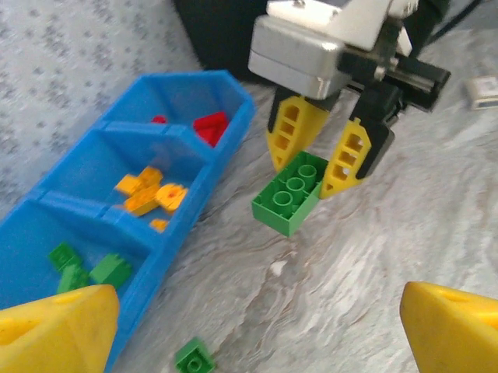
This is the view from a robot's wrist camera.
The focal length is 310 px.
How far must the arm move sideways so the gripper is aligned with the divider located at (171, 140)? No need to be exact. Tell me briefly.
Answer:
127 millimetres to the left or so.
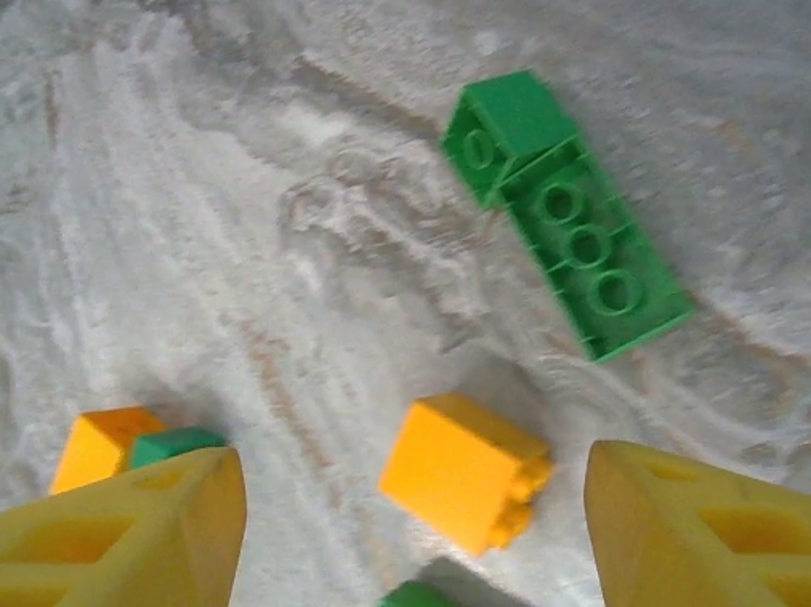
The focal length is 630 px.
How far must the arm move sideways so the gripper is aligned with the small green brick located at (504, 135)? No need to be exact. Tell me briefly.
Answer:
29 millimetres to the right or so.
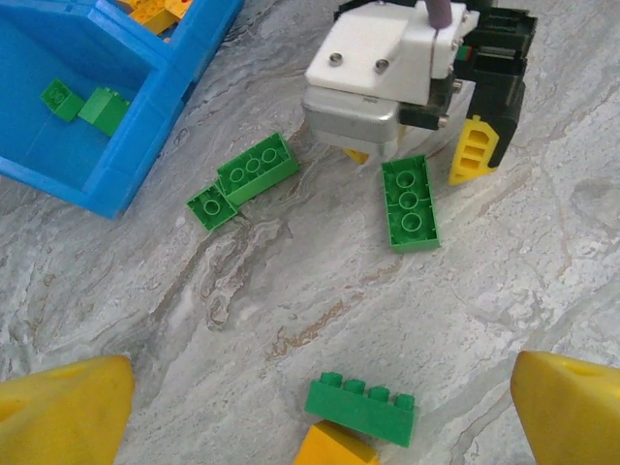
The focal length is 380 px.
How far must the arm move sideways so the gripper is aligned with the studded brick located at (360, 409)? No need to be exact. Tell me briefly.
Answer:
25 millimetres to the right or so.
